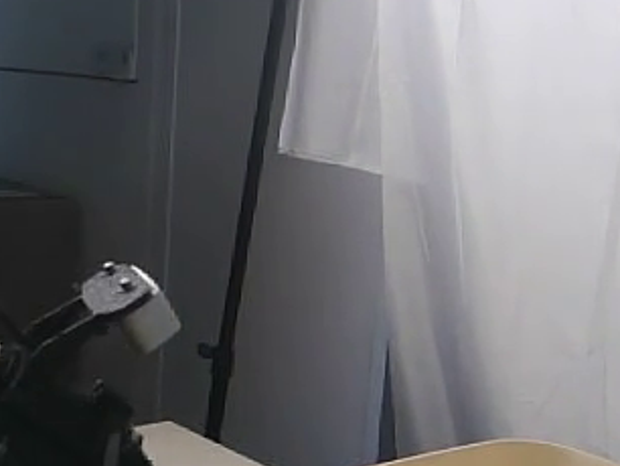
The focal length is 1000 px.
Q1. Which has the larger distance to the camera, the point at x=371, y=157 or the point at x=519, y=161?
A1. The point at x=371, y=157.

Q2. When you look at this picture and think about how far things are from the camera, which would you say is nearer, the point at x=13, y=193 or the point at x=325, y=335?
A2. The point at x=325, y=335.

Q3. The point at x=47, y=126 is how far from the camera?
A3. Roughly 2.2m.

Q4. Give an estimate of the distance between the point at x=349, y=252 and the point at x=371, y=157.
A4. Roughly 0.2m.

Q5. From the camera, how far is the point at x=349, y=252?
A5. Roughly 1.5m.

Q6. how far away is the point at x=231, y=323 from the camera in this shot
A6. Roughly 1.3m.

